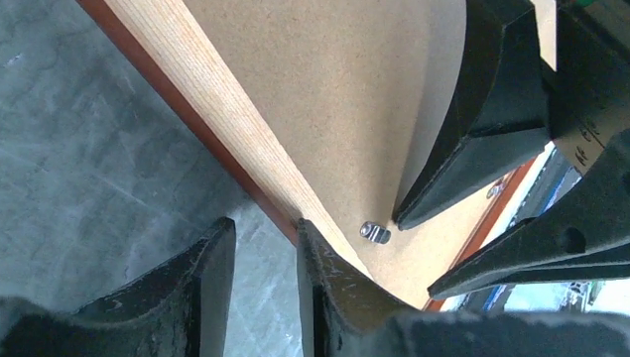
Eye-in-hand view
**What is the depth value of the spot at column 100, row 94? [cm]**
Approx. 10.4 cm.

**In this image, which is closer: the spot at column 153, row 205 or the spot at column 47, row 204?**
The spot at column 47, row 204.

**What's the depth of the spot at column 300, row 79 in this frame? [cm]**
Approx. 13.9 cm.

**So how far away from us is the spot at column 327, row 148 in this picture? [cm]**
Approx. 16.1 cm.

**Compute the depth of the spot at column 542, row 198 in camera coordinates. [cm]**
Approx. 44.6 cm.

